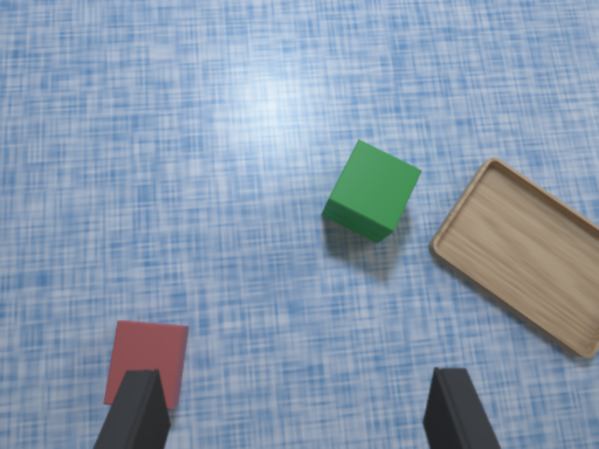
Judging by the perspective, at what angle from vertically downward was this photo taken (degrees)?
12
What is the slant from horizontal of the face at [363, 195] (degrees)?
0
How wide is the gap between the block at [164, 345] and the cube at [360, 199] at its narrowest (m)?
0.12
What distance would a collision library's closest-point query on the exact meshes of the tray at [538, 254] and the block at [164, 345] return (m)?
0.17
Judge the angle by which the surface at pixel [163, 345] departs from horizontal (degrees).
0
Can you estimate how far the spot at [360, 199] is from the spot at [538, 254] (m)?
0.15
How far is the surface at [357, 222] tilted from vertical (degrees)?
0
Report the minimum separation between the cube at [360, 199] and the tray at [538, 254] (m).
0.03
